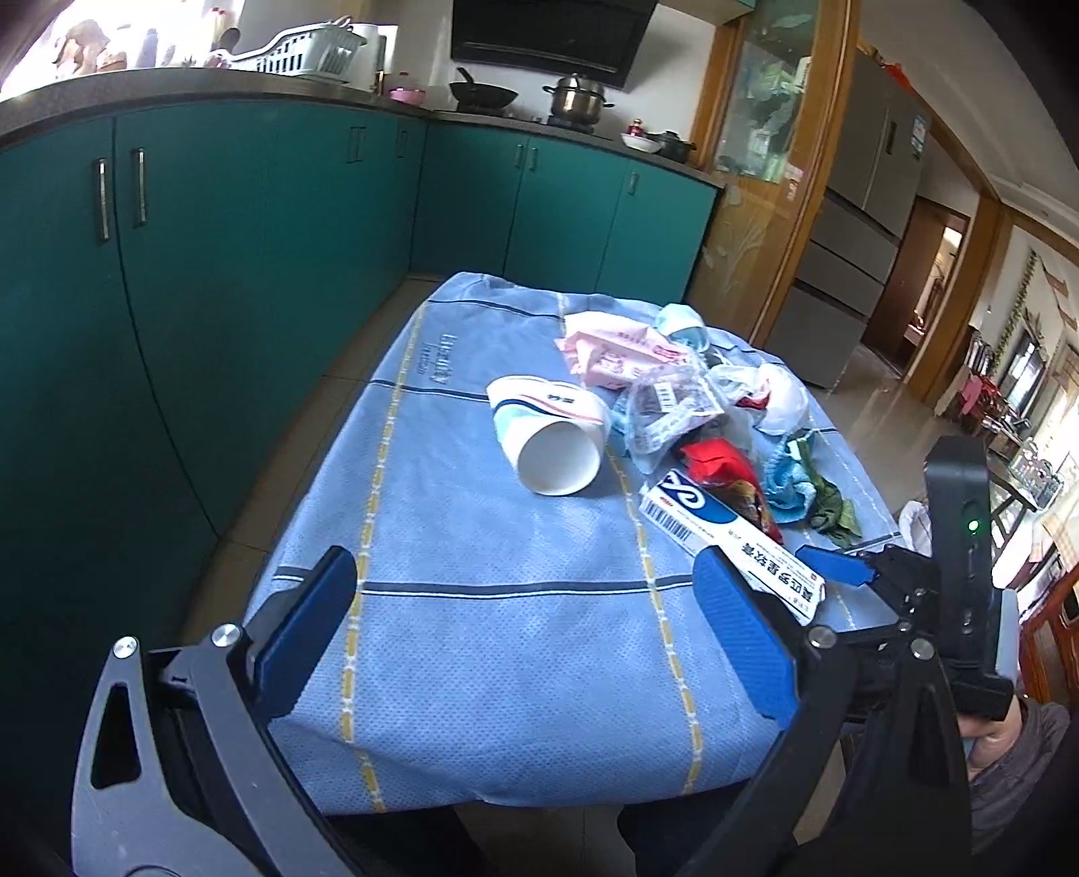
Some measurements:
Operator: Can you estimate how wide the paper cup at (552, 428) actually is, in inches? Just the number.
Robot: 2.7
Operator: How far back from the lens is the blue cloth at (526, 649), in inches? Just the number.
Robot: 6.9
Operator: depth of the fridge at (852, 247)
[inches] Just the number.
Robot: 53.1
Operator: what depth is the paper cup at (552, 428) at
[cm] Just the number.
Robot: 22.9
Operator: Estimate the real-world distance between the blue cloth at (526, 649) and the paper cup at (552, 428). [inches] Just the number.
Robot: 4.6
